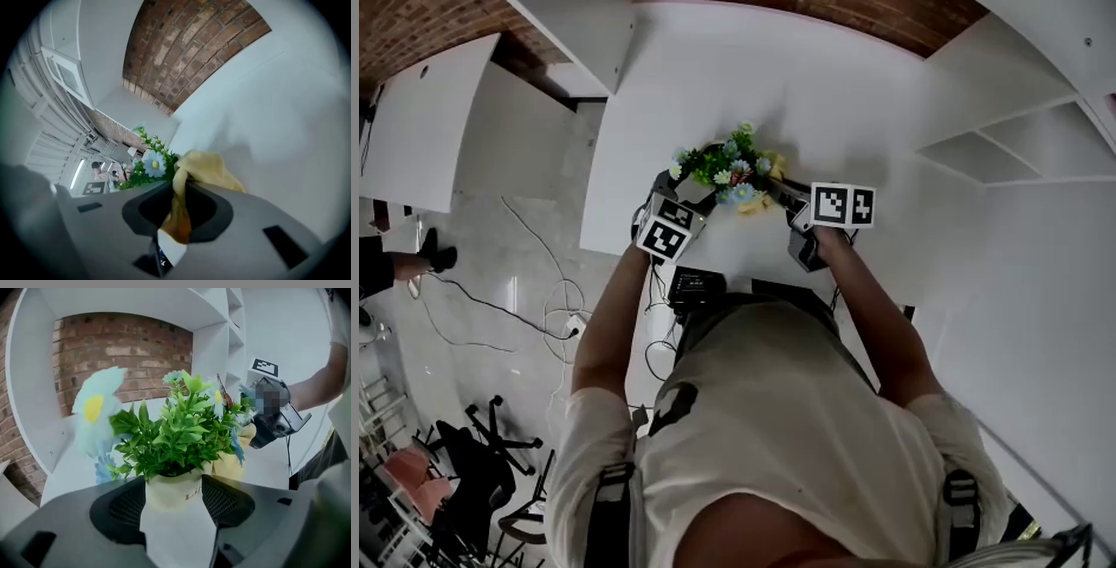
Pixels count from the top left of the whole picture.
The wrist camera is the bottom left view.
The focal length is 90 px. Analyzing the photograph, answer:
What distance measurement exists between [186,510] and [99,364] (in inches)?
23.30

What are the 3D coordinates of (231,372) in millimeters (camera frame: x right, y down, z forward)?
(411, -409, 572)

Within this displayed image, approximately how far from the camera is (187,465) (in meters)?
0.084

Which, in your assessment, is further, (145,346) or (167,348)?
(167,348)

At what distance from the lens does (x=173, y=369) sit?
55.0 centimetres

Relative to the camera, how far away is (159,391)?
56.0 centimetres

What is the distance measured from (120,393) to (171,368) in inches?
13.57

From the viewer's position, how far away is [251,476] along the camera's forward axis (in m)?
0.167

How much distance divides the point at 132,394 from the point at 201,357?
0.441m

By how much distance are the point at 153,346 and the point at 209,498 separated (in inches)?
25.40

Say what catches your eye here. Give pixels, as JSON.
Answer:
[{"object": "flower pot", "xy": [172, 491]}]

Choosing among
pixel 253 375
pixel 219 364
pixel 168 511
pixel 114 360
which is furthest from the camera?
pixel 219 364

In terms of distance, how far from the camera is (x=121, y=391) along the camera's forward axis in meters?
0.426

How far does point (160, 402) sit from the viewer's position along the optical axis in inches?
20.08

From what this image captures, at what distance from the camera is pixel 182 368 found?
23.08 inches

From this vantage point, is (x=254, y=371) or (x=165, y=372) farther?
(x=165, y=372)

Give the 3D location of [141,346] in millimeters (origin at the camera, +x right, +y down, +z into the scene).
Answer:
(-174, -428, 384)
